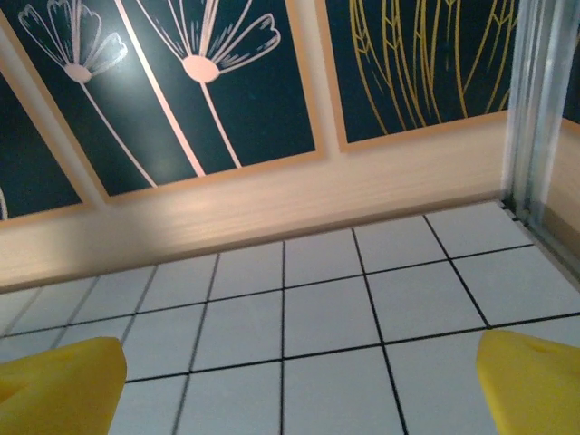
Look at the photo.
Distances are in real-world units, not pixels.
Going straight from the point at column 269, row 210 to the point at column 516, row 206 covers 0.35m.
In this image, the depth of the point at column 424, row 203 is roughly 0.53m.
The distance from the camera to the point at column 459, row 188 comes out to 0.52m.
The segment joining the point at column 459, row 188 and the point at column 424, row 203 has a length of 0.05m.
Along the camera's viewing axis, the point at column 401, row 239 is 0.47m out.
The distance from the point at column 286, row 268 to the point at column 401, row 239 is 0.15m.
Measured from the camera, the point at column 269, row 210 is 0.53m away.
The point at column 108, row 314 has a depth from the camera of 0.48m.
